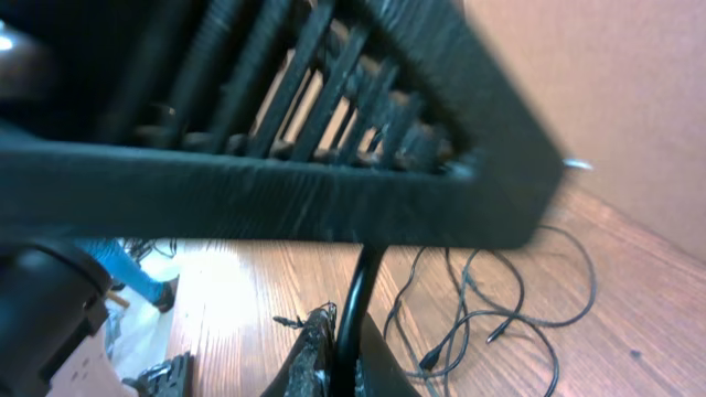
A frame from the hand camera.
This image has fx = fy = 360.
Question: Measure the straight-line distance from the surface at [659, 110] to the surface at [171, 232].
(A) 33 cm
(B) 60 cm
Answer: (B)

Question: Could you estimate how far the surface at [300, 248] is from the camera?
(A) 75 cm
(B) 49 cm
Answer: (A)

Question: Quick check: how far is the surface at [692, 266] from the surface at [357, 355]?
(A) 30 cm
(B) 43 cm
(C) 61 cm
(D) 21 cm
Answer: (C)

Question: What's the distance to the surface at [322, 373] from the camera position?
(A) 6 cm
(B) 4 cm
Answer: (A)

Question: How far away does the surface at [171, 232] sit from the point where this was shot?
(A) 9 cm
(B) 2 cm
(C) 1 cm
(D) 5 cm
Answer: (D)

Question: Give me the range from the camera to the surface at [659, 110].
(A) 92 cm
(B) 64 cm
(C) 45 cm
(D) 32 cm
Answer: (C)

